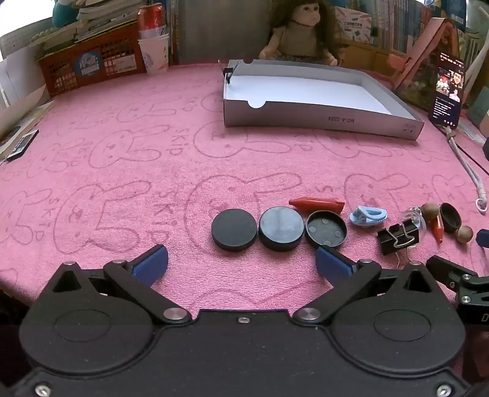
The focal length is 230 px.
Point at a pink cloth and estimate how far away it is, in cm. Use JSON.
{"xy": [133, 163], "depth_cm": 22.6}
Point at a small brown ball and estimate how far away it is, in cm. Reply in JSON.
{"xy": [430, 210], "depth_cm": 16.3}
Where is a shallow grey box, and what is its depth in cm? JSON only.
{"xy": [263, 92], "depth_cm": 35.2}
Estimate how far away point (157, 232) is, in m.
0.17
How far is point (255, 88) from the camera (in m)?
0.37
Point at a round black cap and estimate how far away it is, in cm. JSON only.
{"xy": [233, 228], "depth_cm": 16.4}
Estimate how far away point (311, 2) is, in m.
0.35
